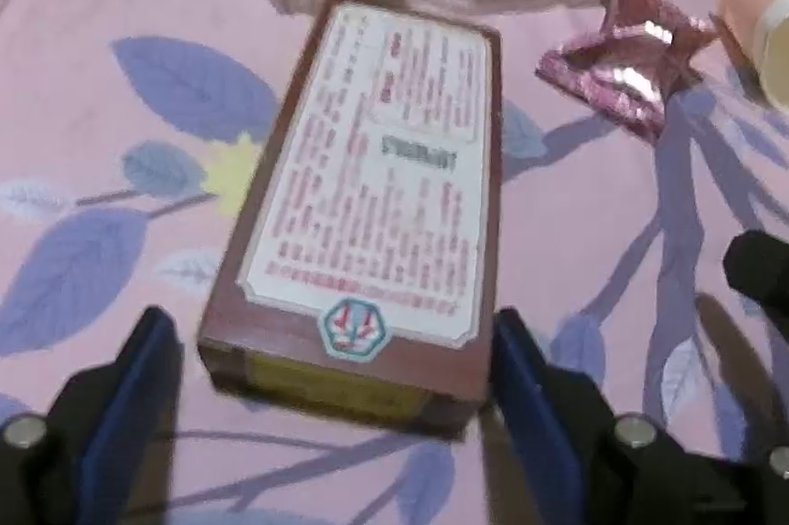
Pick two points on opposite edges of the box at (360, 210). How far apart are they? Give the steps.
Real size ≈ 5.7 cm
Edges: (251, 183), (498, 244)
Size in the image = sqrt((498 - 251)^2 + (244 - 183)^2) = 254 px
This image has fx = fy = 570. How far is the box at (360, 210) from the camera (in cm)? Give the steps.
Depth = focal length * real size / size in the image = 570 * 5.7 / 254 = 12.8 cm
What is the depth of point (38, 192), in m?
0.143
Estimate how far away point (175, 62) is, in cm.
18.1
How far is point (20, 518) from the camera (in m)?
0.056
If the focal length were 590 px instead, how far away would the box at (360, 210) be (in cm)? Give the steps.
Depth = focal length * real size / size in the image = 590 * 5.7 / 254 = 13.2 cm
